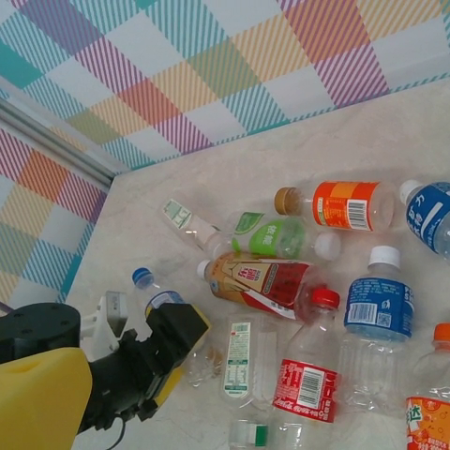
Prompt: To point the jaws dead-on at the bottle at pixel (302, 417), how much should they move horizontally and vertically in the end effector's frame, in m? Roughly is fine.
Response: 0.03 m right, 0.23 m down

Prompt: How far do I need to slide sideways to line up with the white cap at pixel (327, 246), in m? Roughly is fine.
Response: 0.07 m right

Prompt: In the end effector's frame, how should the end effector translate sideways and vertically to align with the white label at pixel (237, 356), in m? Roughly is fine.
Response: 0.03 m left, 0.23 m down

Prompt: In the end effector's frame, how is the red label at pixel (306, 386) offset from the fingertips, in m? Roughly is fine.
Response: 0.04 m right, 0.21 m down, 0.17 m forward

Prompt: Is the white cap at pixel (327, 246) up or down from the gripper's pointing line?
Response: down

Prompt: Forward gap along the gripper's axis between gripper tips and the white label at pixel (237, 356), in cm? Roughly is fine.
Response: ~23 cm

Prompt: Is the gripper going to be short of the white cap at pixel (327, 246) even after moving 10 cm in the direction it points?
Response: yes

